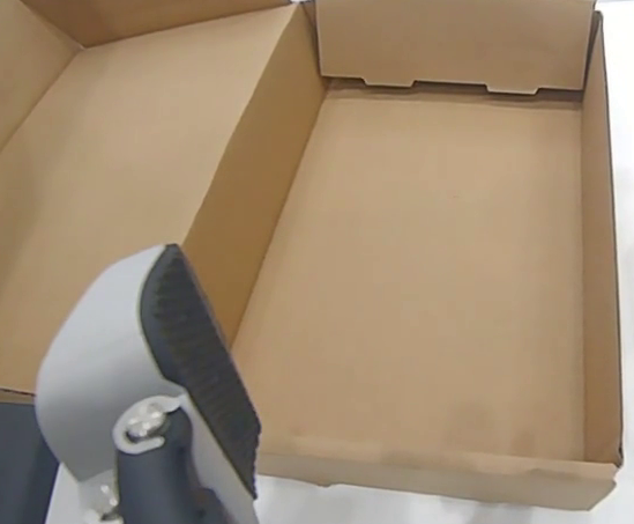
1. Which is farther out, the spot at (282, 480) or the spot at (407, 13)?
the spot at (407, 13)
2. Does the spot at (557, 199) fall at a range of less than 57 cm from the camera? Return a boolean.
true
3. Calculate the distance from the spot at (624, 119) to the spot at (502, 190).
approximately 11.5 cm
